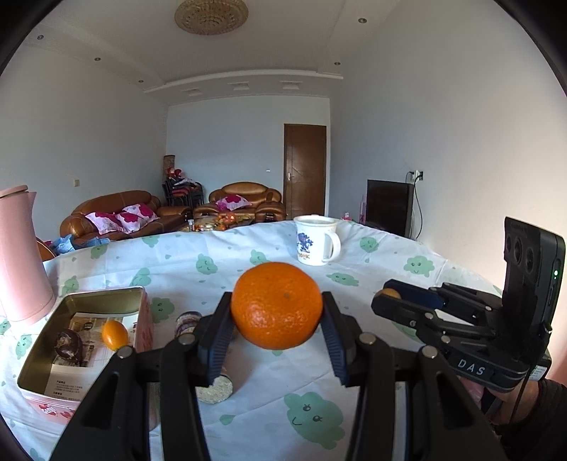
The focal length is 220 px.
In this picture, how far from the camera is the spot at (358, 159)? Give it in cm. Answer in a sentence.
The spot at (358, 159) has a depth from the camera of 272.4 centimeters.
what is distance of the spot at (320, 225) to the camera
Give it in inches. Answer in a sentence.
The estimated depth of the spot at (320, 225) from the camera is 17.3 inches.
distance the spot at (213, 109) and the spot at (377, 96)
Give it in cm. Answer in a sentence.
Measured point to point, the spot at (213, 109) and the spot at (377, 96) are 342.4 centimeters apart.
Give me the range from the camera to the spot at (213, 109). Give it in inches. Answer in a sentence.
The depth of the spot at (213, 109) is 151.3 inches.
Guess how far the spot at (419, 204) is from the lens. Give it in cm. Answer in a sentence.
From the viewpoint of this photo, the spot at (419, 204) is 141.6 centimeters away.
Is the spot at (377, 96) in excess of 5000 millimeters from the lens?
no
